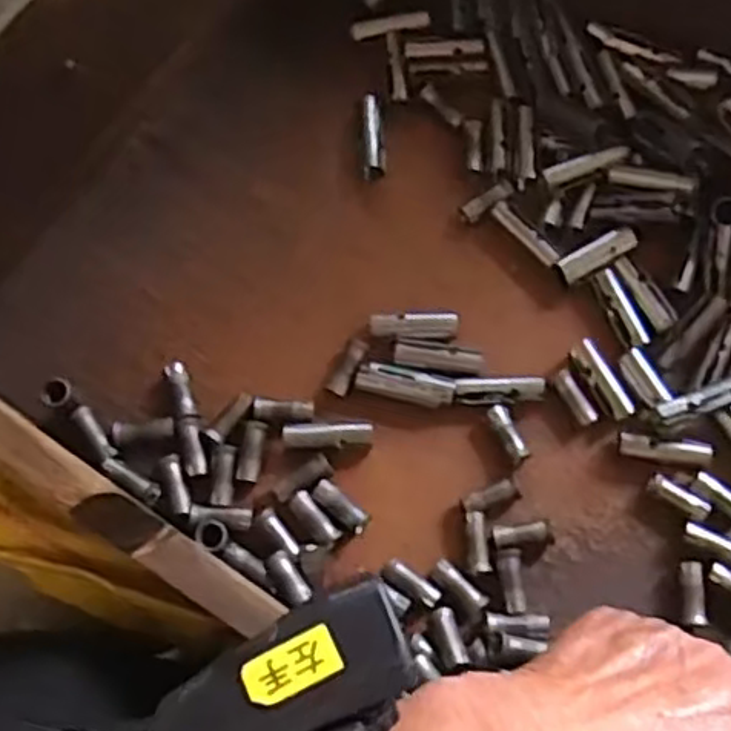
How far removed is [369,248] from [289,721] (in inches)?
9.34

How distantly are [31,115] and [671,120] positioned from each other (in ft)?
0.852

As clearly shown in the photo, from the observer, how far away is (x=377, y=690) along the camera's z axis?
0.228 meters

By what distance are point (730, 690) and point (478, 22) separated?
312 mm

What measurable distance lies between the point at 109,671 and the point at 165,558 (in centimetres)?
5.5

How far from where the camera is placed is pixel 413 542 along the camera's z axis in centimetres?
36.9

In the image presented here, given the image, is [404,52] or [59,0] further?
[404,52]

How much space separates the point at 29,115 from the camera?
1.196 ft

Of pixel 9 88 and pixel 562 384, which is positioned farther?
pixel 562 384

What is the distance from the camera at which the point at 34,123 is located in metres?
0.370

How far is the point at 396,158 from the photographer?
1.382 feet

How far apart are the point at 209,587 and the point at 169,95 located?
0.773 feet

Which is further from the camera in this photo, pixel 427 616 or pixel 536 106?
pixel 536 106

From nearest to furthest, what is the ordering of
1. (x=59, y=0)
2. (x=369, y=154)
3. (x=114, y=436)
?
(x=59, y=0) → (x=114, y=436) → (x=369, y=154)

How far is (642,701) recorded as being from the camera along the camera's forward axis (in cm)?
26.1

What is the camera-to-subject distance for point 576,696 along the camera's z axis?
0.847ft

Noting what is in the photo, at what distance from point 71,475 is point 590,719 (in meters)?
0.174

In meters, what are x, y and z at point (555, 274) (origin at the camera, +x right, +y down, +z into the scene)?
(0.082, -0.039, 0.398)

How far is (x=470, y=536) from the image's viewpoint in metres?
0.362

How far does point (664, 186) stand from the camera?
0.390 metres

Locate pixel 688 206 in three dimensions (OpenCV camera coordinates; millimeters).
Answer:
(136, -66, 386)

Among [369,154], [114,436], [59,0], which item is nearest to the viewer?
[59,0]

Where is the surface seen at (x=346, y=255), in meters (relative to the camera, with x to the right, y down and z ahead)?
(-0.008, -0.048, 0.413)
